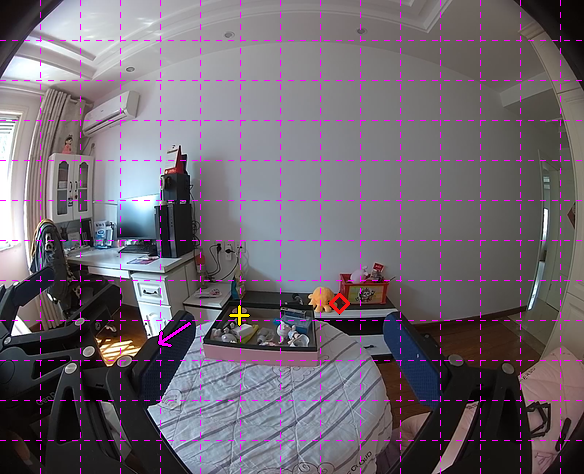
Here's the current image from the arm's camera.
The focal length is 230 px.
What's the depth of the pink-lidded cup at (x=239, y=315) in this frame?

0.7 metres

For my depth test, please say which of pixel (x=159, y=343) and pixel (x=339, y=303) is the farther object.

pixel (x=339, y=303)

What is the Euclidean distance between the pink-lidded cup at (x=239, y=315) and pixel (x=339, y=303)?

1.0 metres

